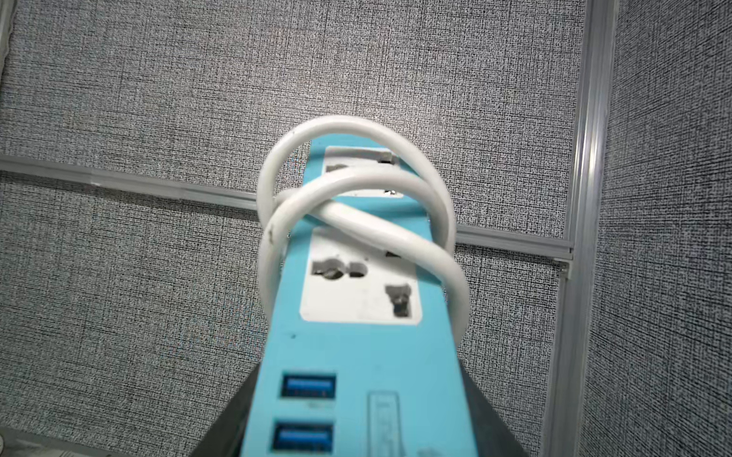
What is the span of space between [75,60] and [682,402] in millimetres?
1150

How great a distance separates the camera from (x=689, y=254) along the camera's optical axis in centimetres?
38.8

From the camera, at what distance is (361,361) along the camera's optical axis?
0.075 metres

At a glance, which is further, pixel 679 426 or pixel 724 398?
pixel 679 426

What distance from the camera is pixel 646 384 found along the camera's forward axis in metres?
0.439

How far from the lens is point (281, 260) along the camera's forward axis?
0.329ft

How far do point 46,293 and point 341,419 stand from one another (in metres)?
0.897

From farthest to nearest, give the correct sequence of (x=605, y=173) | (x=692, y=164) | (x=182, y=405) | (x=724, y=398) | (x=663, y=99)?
(x=182, y=405), (x=605, y=173), (x=663, y=99), (x=692, y=164), (x=724, y=398)

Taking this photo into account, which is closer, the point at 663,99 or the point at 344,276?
the point at 344,276

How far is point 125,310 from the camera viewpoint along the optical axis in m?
0.645

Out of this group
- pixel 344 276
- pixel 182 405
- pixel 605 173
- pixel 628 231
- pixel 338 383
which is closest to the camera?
pixel 338 383

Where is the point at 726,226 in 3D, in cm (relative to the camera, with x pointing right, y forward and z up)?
(38.5, 34.8, 0.3)

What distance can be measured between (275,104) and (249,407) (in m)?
0.610

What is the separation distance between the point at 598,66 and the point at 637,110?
0.371 ft

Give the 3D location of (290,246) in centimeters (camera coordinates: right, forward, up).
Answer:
(-2.3, 9.7, -0.5)

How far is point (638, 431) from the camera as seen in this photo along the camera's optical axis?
44.4cm

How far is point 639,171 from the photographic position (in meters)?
0.467

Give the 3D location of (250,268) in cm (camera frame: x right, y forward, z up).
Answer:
(-22.5, 61.9, -7.0)

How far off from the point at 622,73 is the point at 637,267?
29.4 centimetres

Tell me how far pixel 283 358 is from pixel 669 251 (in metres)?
0.529

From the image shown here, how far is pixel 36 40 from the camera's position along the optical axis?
64.9 centimetres

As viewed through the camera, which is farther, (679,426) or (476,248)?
(476,248)

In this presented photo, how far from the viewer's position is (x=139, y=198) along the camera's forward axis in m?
0.643
